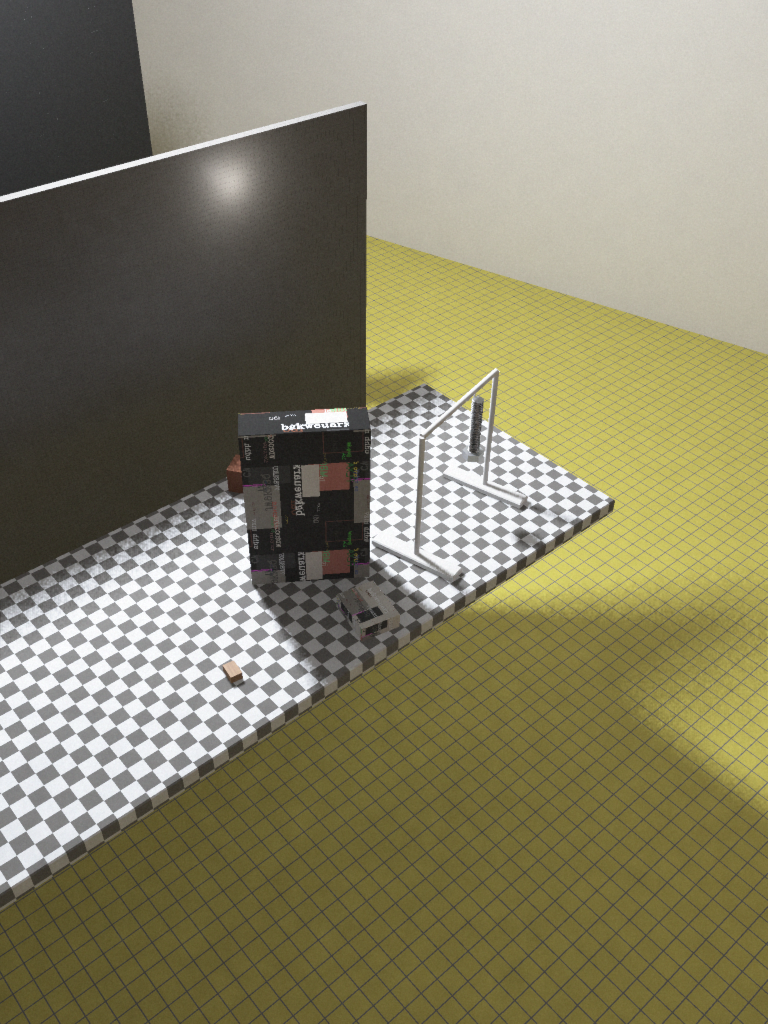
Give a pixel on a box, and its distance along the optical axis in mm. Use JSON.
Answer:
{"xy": [367, 610], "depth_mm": 1521}

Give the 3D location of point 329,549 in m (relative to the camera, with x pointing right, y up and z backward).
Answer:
(-0.086, -0.059, -1.569)

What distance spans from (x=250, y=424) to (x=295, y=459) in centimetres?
8.2

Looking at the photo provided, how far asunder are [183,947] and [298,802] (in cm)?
39.8

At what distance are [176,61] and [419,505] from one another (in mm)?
3838

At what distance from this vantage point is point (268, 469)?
1454 mm

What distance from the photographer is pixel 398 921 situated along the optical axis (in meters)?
2.051

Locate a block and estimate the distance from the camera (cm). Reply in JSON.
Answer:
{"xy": [232, 671], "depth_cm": 144.4}

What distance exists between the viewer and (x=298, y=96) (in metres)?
4.357

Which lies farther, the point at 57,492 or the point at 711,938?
the point at 711,938

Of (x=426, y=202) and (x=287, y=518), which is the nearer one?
(x=287, y=518)

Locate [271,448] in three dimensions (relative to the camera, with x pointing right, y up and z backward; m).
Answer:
(-0.162, 0.091, -1.431)

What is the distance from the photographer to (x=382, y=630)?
1.518m

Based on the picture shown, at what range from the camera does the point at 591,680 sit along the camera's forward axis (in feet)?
8.375

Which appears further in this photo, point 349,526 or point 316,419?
point 349,526

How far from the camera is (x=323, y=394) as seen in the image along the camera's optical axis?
217.7cm

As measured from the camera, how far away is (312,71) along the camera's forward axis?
424.9 centimetres

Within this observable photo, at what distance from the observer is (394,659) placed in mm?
2597

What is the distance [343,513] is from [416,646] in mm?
1172
